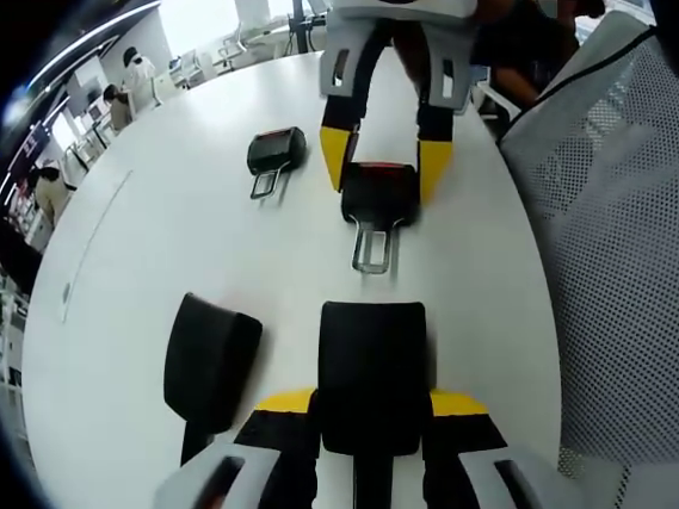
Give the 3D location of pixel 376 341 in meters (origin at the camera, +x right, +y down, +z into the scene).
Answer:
(0.016, 0.038, 0.105)

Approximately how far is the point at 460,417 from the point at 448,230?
123 mm

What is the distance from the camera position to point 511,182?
0.586 ft

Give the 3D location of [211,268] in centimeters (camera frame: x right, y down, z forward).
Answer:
(-9.6, 1.0, 17.1)

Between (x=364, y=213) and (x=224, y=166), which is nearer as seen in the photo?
(x=364, y=213)

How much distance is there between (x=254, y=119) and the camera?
0.963ft

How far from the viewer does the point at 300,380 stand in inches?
4.89

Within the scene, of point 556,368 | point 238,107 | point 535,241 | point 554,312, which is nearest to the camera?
point 556,368

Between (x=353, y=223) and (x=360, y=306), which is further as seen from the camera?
(x=353, y=223)

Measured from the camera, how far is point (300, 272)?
6.26 inches

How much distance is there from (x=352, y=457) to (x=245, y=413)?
64 millimetres

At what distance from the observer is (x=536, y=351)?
109mm

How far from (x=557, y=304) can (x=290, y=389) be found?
18.2cm

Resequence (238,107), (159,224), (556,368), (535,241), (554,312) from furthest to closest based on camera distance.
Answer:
1. (238,107)
2. (159,224)
3. (535,241)
4. (554,312)
5. (556,368)

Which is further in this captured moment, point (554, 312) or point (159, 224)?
point (159, 224)

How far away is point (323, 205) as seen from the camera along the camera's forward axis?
18.6cm

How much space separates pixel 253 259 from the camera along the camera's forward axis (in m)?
0.170

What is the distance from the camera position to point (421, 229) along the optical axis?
0.537 ft

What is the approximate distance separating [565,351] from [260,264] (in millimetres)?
217

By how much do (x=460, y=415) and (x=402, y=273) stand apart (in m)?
0.091

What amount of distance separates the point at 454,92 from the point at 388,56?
43.9cm

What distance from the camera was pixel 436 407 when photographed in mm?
79

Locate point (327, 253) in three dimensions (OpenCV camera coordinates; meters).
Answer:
(-0.008, -0.001, 0.164)
